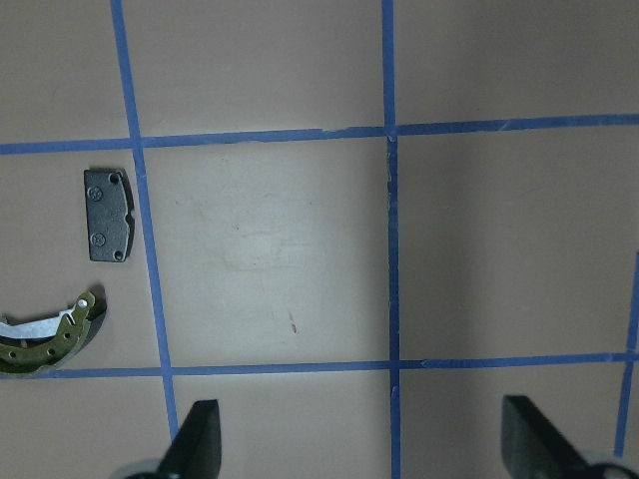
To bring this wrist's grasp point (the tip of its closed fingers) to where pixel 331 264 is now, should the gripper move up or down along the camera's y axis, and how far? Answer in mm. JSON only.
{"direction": "up", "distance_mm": 34}

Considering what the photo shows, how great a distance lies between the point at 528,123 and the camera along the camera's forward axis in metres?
0.422

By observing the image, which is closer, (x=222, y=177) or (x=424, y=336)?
(x=222, y=177)

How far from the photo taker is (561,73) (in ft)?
1.350

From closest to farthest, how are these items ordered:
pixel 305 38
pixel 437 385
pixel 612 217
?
pixel 305 38 < pixel 612 217 < pixel 437 385

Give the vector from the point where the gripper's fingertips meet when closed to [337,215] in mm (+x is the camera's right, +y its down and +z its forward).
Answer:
(3, -83, 287)

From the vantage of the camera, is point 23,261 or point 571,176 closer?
point 571,176

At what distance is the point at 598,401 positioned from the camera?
1.593 ft

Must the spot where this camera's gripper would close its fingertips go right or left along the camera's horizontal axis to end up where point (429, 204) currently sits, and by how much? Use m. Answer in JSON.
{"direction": "right", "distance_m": 0.090}

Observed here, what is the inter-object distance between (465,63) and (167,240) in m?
0.325

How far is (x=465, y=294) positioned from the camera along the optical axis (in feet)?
1.517

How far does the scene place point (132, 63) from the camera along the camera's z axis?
42.0 cm

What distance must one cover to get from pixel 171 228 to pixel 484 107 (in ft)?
1.039

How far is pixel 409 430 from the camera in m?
0.499

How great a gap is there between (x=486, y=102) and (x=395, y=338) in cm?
24.4

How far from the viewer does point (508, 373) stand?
1.576 feet

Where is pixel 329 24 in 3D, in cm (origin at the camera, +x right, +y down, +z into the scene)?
(0.7, -19.1, 40.8)

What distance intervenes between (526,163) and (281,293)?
10.48 inches

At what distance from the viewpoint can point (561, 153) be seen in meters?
0.428

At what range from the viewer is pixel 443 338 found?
47.4 centimetres

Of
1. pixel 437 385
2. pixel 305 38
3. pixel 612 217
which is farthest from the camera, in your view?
pixel 437 385

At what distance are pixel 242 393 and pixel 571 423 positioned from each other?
35.3cm

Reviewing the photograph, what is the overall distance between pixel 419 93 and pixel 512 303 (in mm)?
226

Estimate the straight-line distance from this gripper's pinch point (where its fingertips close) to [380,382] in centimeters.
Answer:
34.3

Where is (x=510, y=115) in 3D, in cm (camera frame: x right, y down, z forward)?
(17.1, -11.5, 42.1)

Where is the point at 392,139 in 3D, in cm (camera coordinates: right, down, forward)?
(6.5, -9.5, 42.9)
